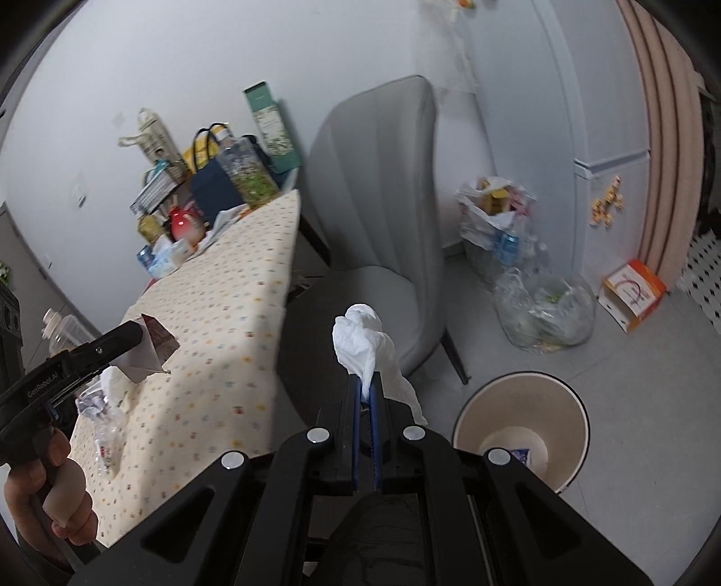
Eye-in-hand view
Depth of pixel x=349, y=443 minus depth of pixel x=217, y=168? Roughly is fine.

My estimate is -52cm.

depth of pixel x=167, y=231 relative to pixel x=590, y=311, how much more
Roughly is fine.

My estimate is 25cm.

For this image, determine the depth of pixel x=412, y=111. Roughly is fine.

Close to 34cm.

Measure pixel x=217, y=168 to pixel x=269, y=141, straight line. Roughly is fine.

It comes to 29cm.

